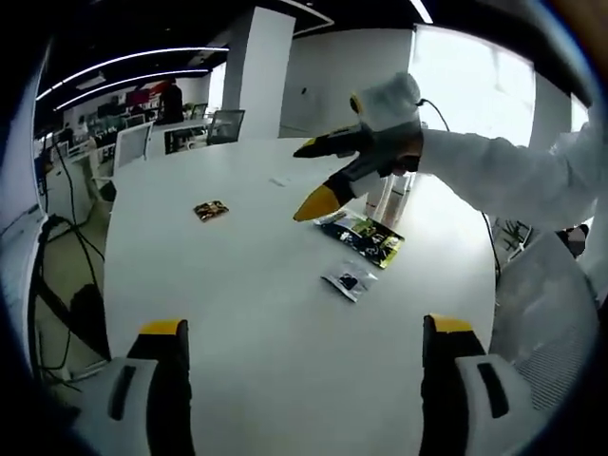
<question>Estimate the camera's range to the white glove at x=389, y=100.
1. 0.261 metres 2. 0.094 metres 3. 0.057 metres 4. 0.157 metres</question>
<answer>4</answer>
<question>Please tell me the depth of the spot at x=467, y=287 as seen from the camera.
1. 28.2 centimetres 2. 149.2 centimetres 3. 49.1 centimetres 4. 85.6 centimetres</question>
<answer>1</answer>
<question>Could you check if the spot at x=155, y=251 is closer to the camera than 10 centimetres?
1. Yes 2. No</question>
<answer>2</answer>
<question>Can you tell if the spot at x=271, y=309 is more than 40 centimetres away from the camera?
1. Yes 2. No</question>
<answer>2</answer>
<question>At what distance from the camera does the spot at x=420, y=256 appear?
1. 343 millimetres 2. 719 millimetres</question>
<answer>1</answer>
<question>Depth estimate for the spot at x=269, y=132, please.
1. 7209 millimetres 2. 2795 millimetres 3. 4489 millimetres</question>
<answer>2</answer>
